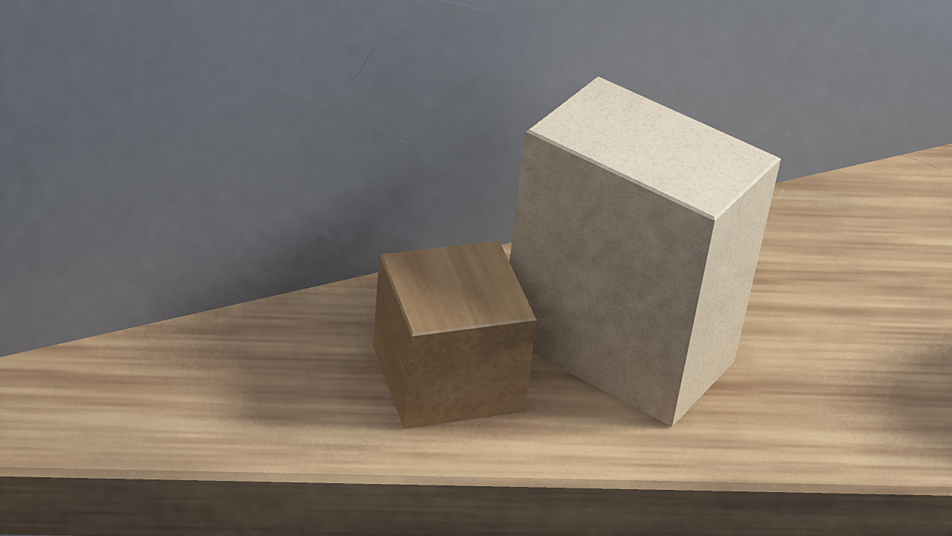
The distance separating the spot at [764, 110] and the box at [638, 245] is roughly 138 millimeters.
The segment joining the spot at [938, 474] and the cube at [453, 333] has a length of 166 millimeters.
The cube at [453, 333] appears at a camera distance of 593 millimeters.
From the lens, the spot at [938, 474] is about 619 millimeters away.
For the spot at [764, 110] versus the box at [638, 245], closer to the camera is the box at [638, 245].
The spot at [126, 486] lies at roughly 591 millimeters from the camera.
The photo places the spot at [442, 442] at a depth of 611 millimeters.
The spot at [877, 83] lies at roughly 727 millimeters from the camera.
